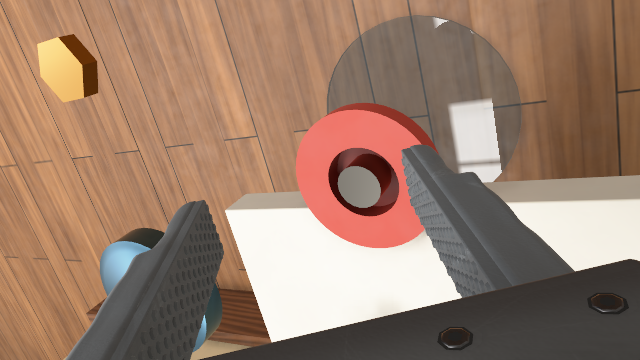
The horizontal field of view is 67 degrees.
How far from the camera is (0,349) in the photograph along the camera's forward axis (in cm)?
308.8

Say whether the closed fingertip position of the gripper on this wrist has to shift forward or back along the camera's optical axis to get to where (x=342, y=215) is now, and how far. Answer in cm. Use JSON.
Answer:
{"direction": "forward", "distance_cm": 21.8}

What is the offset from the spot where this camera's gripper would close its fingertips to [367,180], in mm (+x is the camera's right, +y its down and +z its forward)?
(40, -8, 183)

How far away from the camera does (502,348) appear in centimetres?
6.2

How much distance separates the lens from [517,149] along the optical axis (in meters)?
1.113

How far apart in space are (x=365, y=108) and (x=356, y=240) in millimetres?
116

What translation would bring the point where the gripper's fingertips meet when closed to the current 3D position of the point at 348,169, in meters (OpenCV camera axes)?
(0.026, -0.017, 0.187)

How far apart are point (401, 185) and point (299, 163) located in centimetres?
8.8

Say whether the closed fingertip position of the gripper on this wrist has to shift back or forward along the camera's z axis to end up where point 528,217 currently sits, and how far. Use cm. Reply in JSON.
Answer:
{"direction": "forward", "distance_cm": 16.7}

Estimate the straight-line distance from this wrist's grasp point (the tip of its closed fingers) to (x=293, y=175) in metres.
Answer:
1.253

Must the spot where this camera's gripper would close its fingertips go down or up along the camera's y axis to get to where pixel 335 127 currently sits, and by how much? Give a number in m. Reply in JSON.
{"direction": "up", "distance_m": 0.049}

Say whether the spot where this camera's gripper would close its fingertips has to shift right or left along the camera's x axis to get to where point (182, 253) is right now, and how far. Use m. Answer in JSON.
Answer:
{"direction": "left", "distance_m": 0.038}

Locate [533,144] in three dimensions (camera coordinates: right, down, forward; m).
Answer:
(0.483, -0.080, 1.093)

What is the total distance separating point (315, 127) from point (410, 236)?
0.114 m

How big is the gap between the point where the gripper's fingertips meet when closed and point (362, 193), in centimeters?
19.4

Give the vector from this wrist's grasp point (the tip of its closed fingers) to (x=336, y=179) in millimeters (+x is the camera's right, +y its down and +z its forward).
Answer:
(18, -9, 222)

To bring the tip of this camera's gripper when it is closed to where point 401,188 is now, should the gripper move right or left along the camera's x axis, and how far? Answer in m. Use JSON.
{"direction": "right", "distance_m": 0.066}

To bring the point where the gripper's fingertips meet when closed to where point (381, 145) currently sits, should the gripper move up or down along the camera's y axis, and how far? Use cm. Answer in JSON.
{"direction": "up", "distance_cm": 3.4}

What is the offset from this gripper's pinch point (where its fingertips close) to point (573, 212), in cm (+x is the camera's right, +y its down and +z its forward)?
(18.0, 1.4, 15.1)

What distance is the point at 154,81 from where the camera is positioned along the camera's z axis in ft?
5.003
